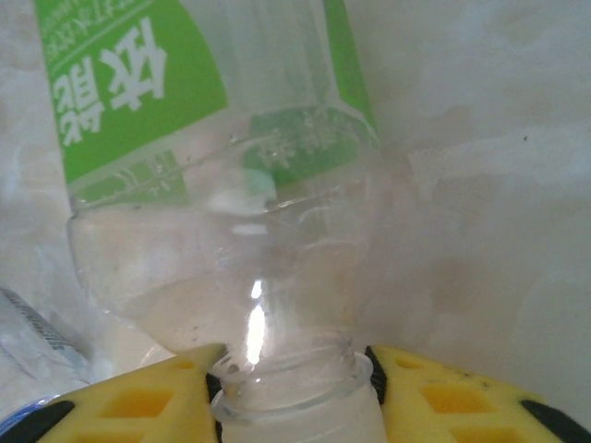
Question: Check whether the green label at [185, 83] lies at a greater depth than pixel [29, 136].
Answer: No

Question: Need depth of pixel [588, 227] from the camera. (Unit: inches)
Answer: 3.1in

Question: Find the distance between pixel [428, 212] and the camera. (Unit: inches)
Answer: 3.6in

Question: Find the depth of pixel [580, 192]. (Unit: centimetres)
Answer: 7.9cm

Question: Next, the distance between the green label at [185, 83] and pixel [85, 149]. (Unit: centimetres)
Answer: 2.2cm

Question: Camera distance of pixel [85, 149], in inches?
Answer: 2.4in

